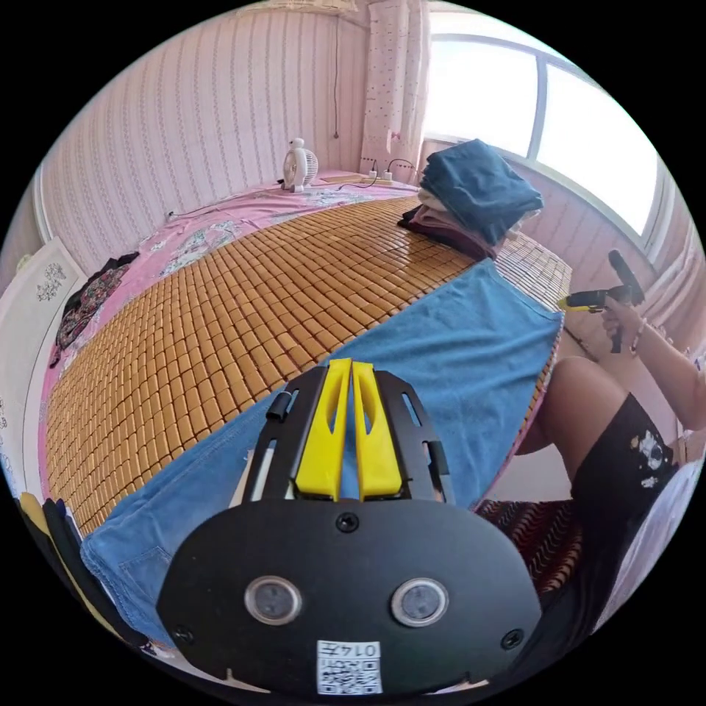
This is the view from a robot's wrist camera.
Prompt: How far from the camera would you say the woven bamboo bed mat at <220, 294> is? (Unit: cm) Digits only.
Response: 40.5

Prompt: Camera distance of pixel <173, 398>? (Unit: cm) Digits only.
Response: 25.9

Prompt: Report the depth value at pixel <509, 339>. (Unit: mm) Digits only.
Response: 323

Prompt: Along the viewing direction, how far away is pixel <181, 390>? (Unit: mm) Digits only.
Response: 269

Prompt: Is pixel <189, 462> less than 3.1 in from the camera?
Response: No

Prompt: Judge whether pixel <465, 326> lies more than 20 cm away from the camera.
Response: Yes

